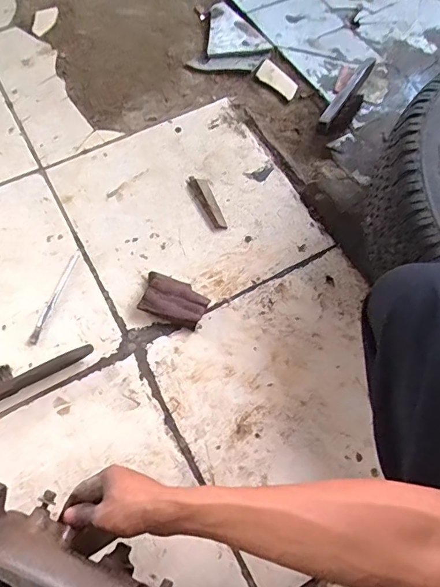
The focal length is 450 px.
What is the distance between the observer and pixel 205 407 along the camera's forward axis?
2.249 ft

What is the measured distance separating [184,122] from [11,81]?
371 mm

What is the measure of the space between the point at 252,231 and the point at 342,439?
1.230ft

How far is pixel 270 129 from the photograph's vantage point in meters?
0.916

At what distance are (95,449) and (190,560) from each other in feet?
0.653

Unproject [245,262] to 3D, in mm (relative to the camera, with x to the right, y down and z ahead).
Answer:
(44, -54, 791)

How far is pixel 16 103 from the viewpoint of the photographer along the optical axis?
0.915 metres

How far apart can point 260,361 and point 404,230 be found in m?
0.287

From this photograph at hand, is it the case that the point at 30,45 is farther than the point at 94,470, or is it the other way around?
the point at 30,45

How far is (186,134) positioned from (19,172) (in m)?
0.327

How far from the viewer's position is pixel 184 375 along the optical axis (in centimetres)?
70.6

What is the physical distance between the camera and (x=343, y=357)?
2.360 ft

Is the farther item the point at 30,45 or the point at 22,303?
the point at 30,45

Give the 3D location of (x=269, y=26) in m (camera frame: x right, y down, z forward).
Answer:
(0.112, -0.604, 1.028)

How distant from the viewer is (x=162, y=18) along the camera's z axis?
105.3 cm

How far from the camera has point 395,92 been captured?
0.934 metres

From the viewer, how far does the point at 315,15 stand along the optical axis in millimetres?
1036

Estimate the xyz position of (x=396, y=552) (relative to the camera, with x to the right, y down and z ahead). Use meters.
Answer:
(0.130, 0.190, 0.334)

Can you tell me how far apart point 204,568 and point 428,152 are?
0.642 meters

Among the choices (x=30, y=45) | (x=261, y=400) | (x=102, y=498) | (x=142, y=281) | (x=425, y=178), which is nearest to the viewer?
(x=102, y=498)

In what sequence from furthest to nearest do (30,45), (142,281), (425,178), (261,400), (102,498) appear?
(30,45) > (142,281) > (261,400) > (425,178) > (102,498)

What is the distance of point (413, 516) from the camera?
0.334 m

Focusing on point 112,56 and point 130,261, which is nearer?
point 130,261
